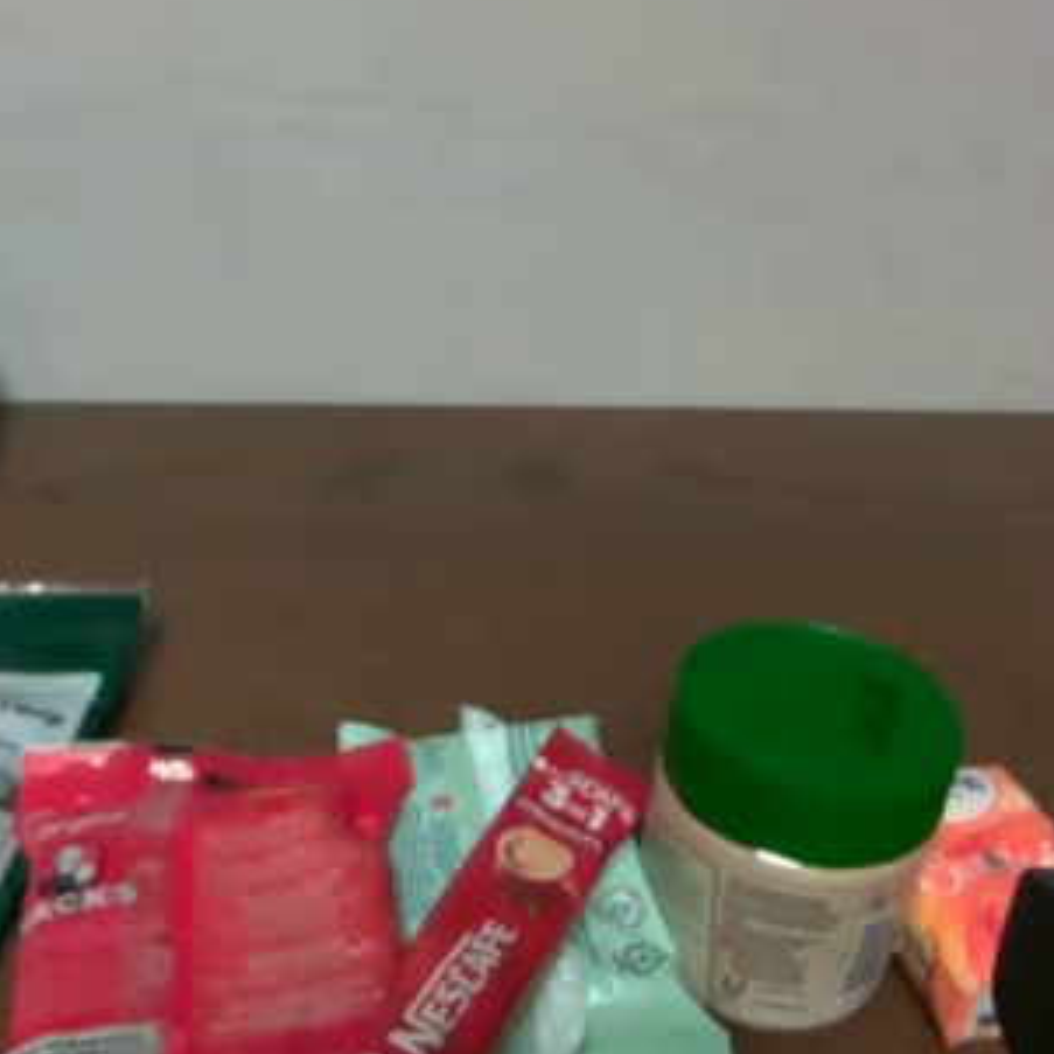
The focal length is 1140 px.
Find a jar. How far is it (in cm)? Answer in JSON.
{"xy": [810, 754], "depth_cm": 24.8}
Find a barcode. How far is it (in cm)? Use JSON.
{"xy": [873, 954], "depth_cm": 27.3}
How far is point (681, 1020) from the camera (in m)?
0.265
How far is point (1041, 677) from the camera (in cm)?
41.6
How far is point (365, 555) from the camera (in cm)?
48.0
